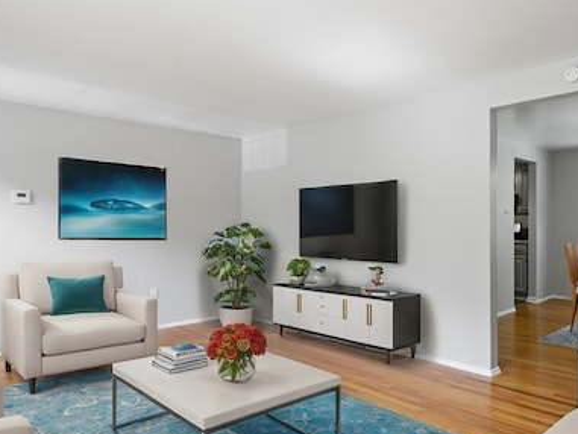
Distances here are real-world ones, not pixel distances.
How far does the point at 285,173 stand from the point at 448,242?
241 centimetres

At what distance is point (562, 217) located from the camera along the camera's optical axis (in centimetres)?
746

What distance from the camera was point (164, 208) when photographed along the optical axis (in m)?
5.93

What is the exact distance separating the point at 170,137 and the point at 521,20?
432 cm

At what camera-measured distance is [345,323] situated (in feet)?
15.0

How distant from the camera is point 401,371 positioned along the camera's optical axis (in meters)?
3.98

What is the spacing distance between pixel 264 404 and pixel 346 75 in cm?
253

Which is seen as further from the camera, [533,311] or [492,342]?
[533,311]

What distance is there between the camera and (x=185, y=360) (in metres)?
2.86

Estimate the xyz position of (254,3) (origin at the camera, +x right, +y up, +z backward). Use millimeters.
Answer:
(-179, 1153, -2639)

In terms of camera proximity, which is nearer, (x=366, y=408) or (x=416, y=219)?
(x=366, y=408)

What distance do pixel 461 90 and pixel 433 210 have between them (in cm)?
107

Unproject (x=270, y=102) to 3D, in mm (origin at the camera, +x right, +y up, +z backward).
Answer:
(-158, 1111, -4735)

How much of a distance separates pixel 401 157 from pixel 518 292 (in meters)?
4.04

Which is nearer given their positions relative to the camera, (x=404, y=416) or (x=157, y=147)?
(x=404, y=416)

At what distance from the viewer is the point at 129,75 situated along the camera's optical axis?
159 inches

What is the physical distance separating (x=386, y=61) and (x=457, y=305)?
6.93 feet

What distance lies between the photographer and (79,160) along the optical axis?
5342mm

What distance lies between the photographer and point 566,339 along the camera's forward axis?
15.8 ft

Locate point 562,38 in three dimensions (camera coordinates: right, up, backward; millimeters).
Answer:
(1744, 1141, -2877)

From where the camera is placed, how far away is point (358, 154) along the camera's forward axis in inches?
195

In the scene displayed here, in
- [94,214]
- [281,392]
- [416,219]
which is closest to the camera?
[281,392]

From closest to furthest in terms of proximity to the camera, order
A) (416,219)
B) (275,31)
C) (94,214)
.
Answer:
(275,31)
(416,219)
(94,214)
